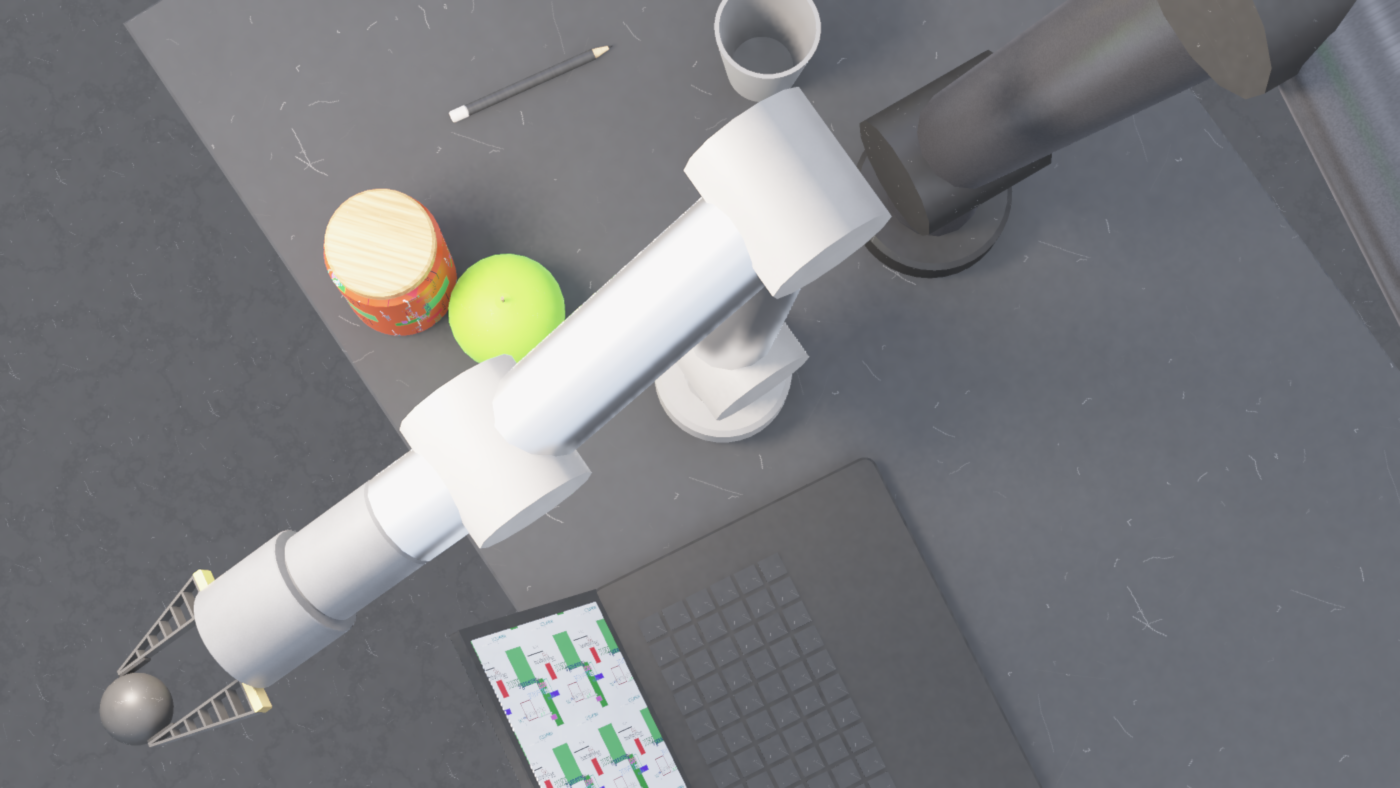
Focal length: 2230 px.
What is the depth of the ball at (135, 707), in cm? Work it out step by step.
Real span ≈ 4.1 cm
Endpoints: (108, 731), (163, 684)
Span in pixels = √((163 − 108)² + (731 − 684)²) = 72 px
Distance = focal length × real span / span in pixels = 2230 × 4.1 / 72 = 127.0 cm
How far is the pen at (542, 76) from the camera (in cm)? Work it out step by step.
Real span ≈ 13.1 cm
Endpoints: (451, 117), (612, 45)
Span in pixels = √((612 − 451)² + (117 − 45)²) = 176 px
Distance = focal length × real span / span in pixels = 2230 × 13.1 / 176 = 166.0 cm
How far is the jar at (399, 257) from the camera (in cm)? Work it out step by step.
Real span ≈ 7.8 cm
Endpoints: (338, 288), (442, 236)
Span in pixels = √((442 − 338)² + (288 − 236)²) = 116 px
Distance = focal length × real span / span in pixels = 2230 × 7.8 / 116 = 149.9 cm
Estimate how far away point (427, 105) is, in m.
1.64
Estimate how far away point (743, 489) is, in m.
1.60
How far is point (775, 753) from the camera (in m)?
1.56
